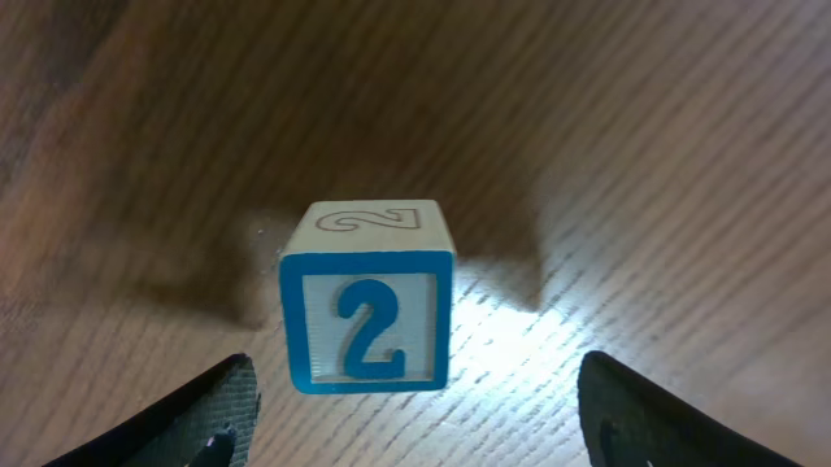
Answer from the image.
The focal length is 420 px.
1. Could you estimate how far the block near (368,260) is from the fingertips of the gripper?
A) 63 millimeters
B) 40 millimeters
B) 40 millimeters
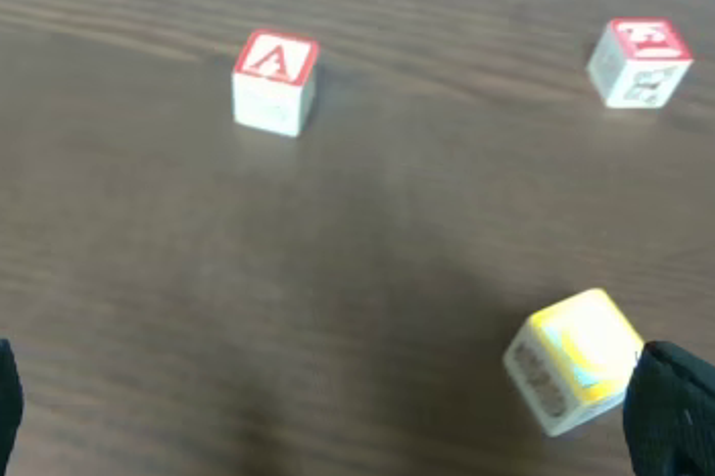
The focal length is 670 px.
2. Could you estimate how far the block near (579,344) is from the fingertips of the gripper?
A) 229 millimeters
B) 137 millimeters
B) 137 millimeters
